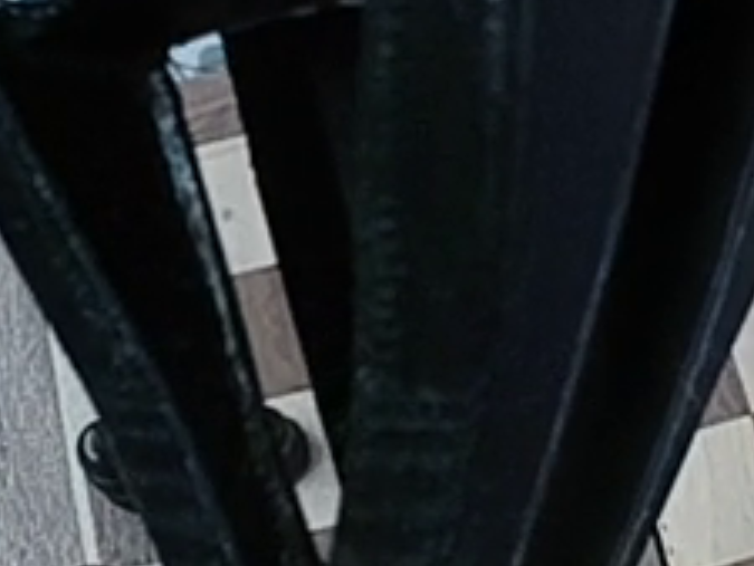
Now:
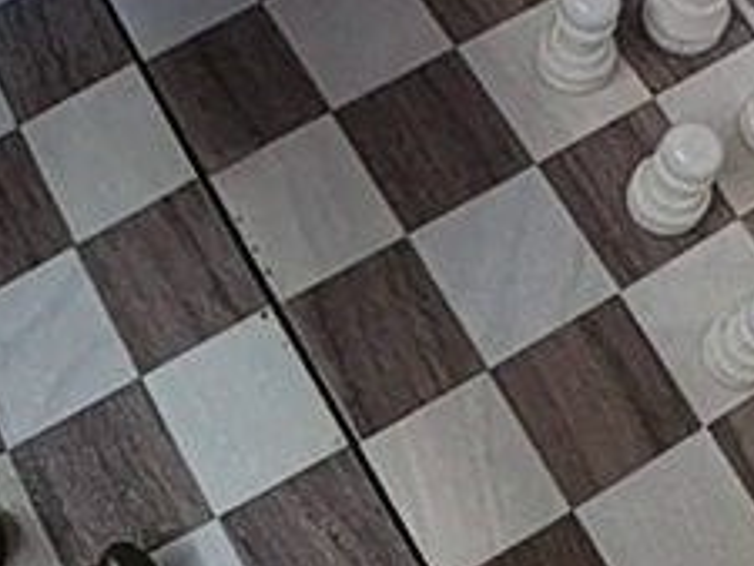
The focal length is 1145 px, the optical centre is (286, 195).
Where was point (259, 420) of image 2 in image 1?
out of view
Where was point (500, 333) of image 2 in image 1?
out of view
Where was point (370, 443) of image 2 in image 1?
out of view
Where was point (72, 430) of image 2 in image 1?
out of view
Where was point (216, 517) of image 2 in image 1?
out of view
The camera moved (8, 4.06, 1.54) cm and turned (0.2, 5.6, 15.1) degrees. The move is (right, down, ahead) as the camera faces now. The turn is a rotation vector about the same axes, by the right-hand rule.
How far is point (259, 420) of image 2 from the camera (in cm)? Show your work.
Match in image 1: out of view, so can't triangulate
Depth by eye ~ 20.8 cm
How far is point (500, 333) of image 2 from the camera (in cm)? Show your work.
Match in image 1: out of view, so can't triangulate
Depth by eye ~ 21.0 cm
